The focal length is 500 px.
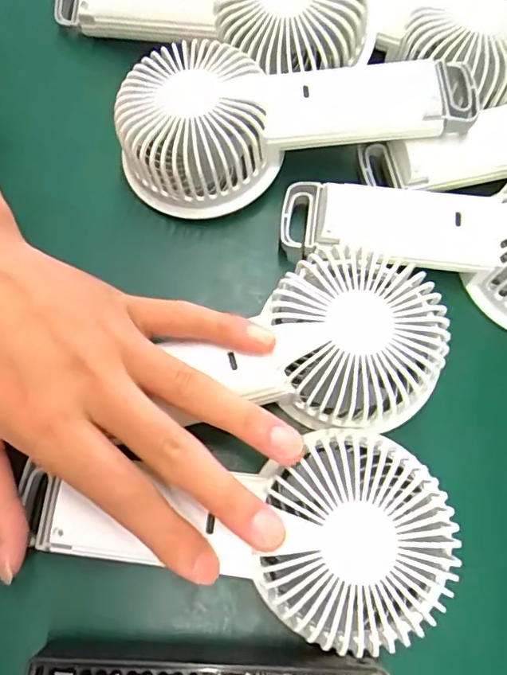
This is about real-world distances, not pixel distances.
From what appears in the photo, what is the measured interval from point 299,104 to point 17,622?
275mm

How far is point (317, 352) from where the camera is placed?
0.696 ft

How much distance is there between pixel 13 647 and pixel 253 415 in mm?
151

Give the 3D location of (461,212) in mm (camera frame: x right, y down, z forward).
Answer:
(103, -62, 246)

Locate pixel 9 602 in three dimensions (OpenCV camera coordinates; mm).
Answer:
(-110, 119, 224)

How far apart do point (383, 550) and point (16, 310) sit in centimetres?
16.7

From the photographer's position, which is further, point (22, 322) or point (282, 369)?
point (282, 369)

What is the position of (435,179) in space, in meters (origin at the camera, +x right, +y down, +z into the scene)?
(0.097, -0.084, 0.265)

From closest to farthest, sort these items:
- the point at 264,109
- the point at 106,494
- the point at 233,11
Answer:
the point at 106,494 < the point at 264,109 < the point at 233,11

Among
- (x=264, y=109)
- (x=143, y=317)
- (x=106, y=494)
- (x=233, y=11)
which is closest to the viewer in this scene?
(x=106, y=494)

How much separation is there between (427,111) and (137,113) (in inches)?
5.60

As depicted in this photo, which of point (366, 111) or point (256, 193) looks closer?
point (366, 111)

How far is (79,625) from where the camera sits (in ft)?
0.74

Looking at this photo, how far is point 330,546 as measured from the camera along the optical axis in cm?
18.7

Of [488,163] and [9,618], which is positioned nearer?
[9,618]

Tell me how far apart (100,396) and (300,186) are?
0.498ft

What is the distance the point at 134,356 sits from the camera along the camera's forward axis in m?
0.20

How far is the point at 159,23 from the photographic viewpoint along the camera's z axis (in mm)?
278

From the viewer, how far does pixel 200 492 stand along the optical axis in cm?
18.4

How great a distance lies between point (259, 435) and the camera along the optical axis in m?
0.19

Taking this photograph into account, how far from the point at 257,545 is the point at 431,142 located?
21.6 centimetres

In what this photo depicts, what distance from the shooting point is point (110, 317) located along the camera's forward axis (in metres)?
0.21

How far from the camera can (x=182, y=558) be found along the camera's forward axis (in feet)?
0.61
